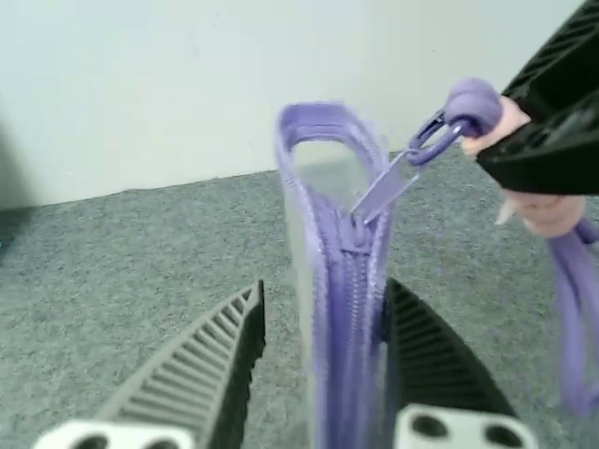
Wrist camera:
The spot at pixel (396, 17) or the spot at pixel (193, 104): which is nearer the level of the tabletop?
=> the spot at pixel (193, 104)
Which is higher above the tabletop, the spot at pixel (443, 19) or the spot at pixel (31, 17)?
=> the spot at pixel (31, 17)
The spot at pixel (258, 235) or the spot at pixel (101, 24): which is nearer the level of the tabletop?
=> the spot at pixel (258, 235)
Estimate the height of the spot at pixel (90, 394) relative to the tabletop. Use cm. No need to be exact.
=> approx. 0 centimetres
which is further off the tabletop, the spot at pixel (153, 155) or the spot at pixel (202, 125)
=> the spot at pixel (202, 125)
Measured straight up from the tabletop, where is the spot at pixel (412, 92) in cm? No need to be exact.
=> approx. 8 centimetres
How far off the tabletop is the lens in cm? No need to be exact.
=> approx. 29 centimetres
